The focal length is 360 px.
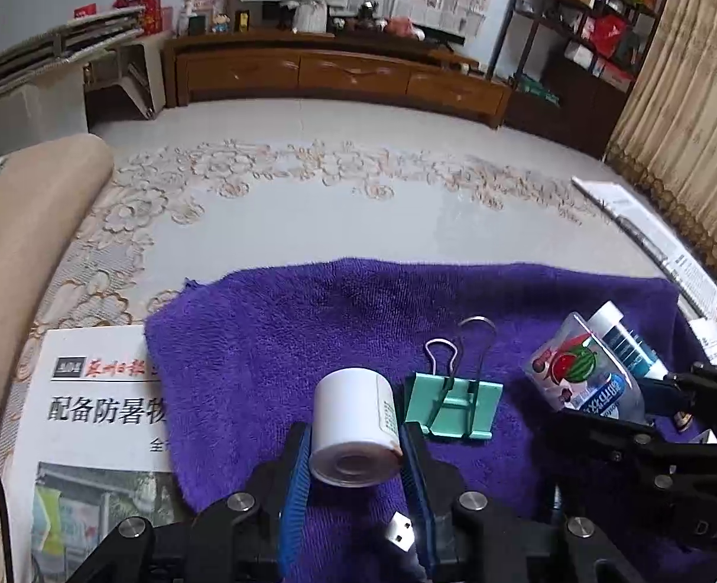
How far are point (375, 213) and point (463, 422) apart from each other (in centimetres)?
17.0

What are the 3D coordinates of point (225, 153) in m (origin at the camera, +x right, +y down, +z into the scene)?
(-0.122, -0.132, 0.307)

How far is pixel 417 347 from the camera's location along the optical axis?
0.573ft

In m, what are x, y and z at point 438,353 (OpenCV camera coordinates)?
(0.040, 0.031, 0.176)

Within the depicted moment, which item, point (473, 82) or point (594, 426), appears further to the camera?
point (473, 82)

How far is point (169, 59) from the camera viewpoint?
4.387 ft

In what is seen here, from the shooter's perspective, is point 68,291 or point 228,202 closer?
point 68,291

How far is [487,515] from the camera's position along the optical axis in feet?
0.21

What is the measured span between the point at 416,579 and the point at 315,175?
0.937 feet

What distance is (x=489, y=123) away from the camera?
191.9 centimetres

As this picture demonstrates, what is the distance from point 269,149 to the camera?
322mm

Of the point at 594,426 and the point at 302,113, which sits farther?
the point at 302,113

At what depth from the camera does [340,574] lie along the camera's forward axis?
10.1cm

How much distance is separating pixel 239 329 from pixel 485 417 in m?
0.11

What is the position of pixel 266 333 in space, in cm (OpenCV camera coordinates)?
(-3.8, 1.7, 14.6)

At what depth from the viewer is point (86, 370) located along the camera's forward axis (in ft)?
0.47

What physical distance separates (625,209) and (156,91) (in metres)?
1.88

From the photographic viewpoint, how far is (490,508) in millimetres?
67

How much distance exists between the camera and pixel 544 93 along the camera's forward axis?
187.1cm

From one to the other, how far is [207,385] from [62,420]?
92mm

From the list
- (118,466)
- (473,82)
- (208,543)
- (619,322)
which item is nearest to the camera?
(208,543)

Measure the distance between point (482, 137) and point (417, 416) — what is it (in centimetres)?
196.5

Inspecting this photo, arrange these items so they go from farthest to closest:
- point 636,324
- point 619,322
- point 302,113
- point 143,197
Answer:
point 302,113 > point 143,197 > point 636,324 > point 619,322
